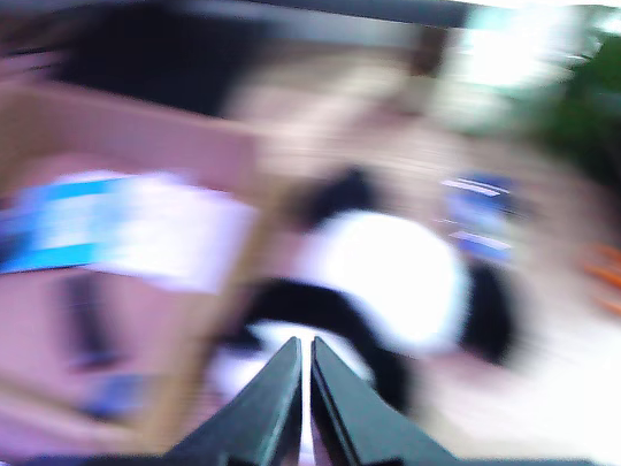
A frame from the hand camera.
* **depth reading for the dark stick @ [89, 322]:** 33.3 centimetres
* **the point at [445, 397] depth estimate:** 31.5 centimetres
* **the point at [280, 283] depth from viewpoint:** 30.7 centimetres
